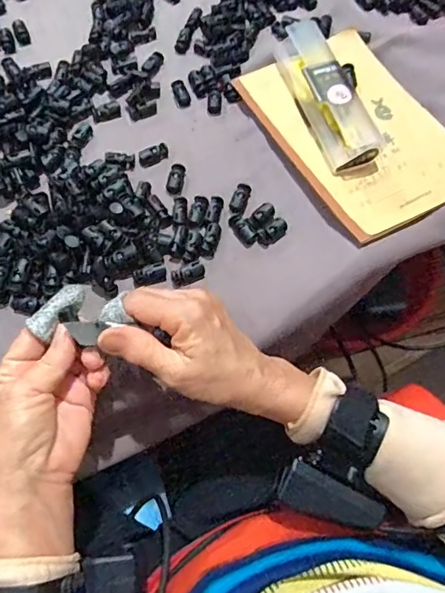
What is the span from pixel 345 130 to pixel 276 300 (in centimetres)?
16.3

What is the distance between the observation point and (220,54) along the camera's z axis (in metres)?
0.487

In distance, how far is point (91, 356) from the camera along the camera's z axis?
32.3cm

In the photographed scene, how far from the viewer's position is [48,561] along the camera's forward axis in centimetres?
28.2

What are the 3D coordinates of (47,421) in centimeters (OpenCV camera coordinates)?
(-11.1, 7.8, 30.5)

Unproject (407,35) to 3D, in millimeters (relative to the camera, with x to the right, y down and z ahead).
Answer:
(186, -263, 496)

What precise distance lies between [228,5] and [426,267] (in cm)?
38.4

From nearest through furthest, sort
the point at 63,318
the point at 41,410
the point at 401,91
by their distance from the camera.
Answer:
the point at 41,410, the point at 63,318, the point at 401,91

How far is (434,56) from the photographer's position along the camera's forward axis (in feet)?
1.621

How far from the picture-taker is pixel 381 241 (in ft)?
1.389

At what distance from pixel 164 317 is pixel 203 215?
0.421ft

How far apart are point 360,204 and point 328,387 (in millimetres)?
179

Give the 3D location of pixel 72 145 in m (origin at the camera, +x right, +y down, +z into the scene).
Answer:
(-0.139, -0.140, 0.439)

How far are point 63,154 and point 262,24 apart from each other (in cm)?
26.2

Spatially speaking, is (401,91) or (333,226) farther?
(401,91)

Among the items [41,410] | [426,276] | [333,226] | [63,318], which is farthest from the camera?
[426,276]

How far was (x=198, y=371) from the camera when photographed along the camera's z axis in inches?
12.64

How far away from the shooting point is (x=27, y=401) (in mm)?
299

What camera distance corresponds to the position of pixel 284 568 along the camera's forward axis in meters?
0.305

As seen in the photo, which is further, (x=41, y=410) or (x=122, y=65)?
(x=122, y=65)

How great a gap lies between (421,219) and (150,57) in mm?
307

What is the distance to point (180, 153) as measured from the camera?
449mm
